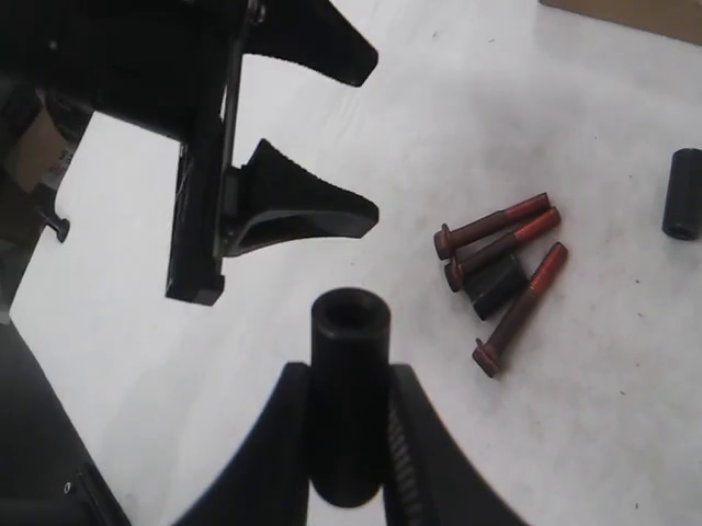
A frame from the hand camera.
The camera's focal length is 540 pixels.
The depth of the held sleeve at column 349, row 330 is 10.1 cm.
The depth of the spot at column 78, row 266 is 54.1 cm.
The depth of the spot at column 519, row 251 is 31.0 cm.
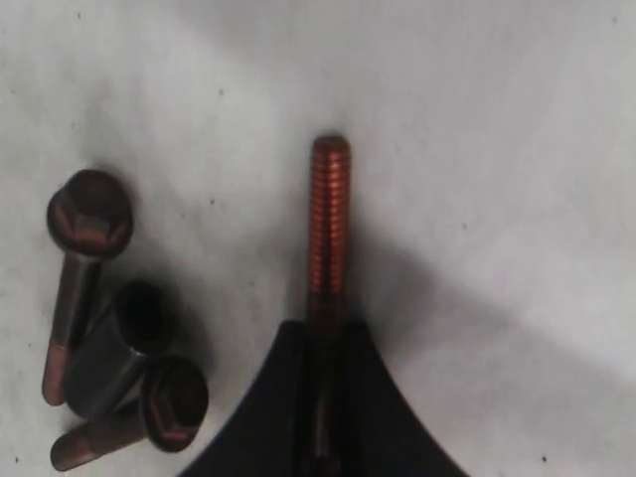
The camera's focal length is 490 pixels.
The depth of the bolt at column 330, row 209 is 10.5 cm.
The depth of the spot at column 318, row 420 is 11.3 cm.
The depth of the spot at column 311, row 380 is 11.4 cm.
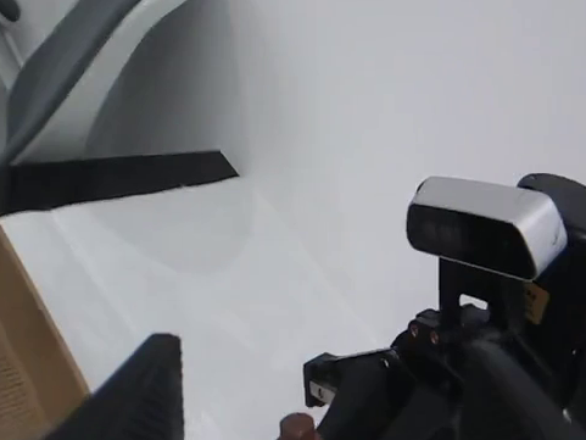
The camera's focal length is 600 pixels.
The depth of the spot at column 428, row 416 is 24.4 cm.
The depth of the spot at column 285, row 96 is 66.6 cm.
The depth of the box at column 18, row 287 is 43.8 cm.
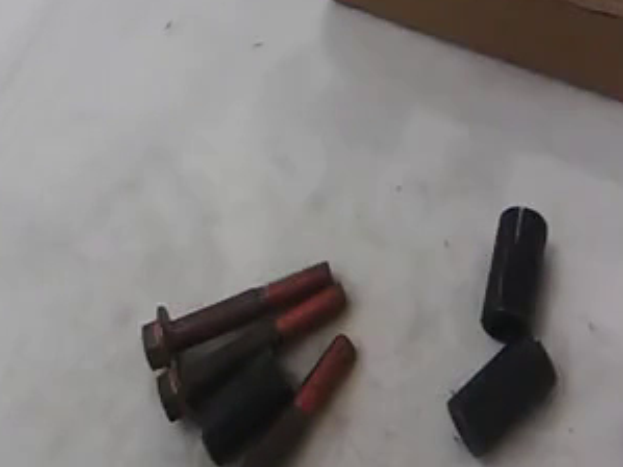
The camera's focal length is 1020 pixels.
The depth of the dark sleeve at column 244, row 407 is 31.6 cm.
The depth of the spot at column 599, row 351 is 31.0 cm.
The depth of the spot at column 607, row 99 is 35.9 cm.
